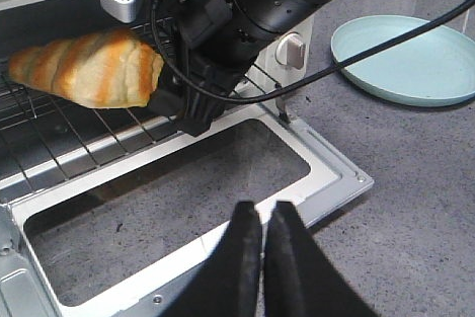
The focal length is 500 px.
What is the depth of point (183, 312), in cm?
6.9
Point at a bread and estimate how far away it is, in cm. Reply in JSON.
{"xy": [99, 70], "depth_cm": 39.2}
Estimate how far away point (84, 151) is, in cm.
42.2
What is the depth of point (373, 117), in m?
0.556
